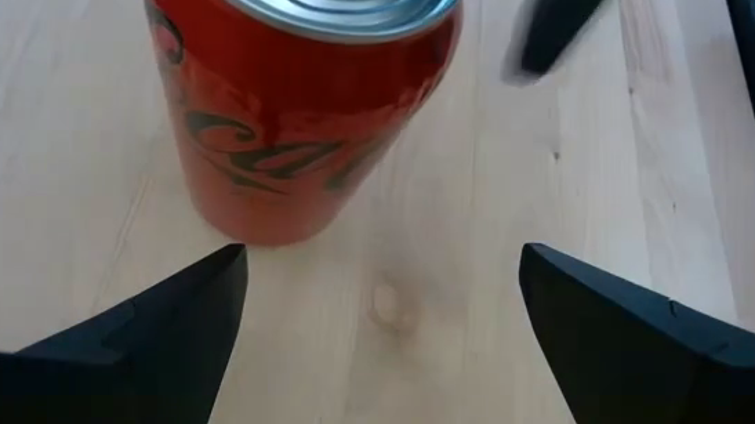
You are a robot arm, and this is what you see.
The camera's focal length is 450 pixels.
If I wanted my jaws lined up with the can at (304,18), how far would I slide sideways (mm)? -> left by 16mm
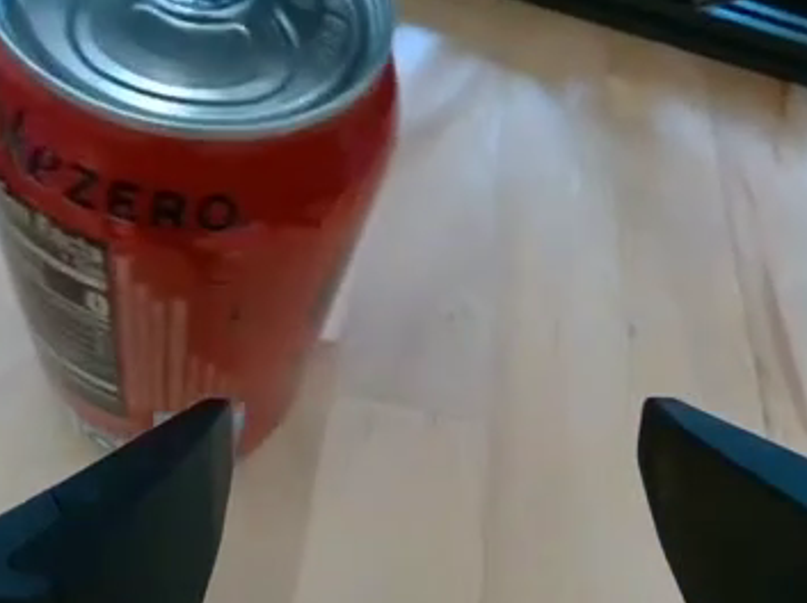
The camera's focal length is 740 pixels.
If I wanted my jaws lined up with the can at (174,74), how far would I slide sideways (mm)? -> left by 34mm
